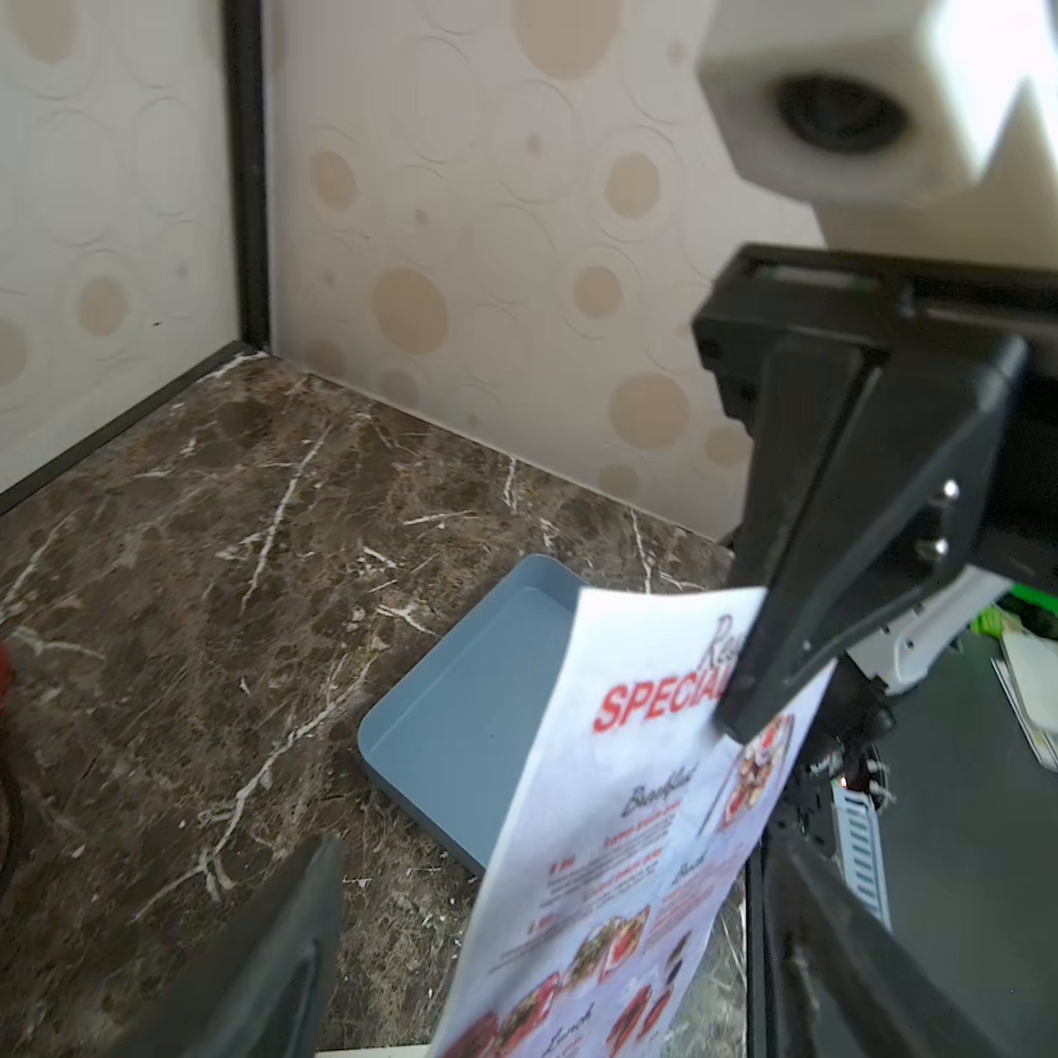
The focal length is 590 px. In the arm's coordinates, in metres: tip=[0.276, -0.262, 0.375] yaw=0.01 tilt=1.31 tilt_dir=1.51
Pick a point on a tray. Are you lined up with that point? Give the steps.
Tray: at (464, 722)
Spot straight below the gripper: (547, 873)
Gap right in the image ~ 0.018 m (measured parallel to the ground, though from here the point appears left of the landing spot)
Gap up in the image ~ 0.234 m
Image right, in the arm's axes = (cos(yaw), sin(yaw)) = (cos(0.01), sin(0.01)) = (1.000, 0.010)
Image up, in the arm's axes = (-sin(yaw), cos(yaw)) = (-0.010, 1.000)
Move = gap right * image right + gap up * image up = 0.018 * (1.000, 0.010) + 0.234 * (-0.010, 1.000) = (0.016, 0.234) m
Target = tip + move = (0.276, -0.262) + (0.016, 0.234) = (0.292, -0.028) m
Length of the move = sqrt(0.016**2 + 0.234**2) = 0.235 m
Lined up (within 0.02 m)? 0.235 >= 0.02, so no
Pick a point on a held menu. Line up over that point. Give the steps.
Held menu: at (630, 826)
Spot straight below the gripper: (547, 873)
Gap right in the image ~ 0.020 m
Gap up in the image ~ 0.014 m
Image right, in the arm's axes = (cos(yaw), sin(yaw)) = (cos(0.01), sin(0.01)) = (1.000, 0.010)
Image up, in the arm's axes = (-sin(yaw), cos(yaw)) = (-0.010, 1.000)
Move = gap right * image right + gap up * image up = 0.020 * (1.000, 0.010) + 0.014 * (-0.010, 1.000) = (0.020, 0.014) m
Target = tip + move = (0.276, -0.262) + (0.020, 0.014) = (0.296, -0.248) m
Length of the move = sqrt(0.020**2 + 0.014**2) = 0.024 m
Lined up before the move (within 0.02 m)? 0.024 >= 0.02, so no
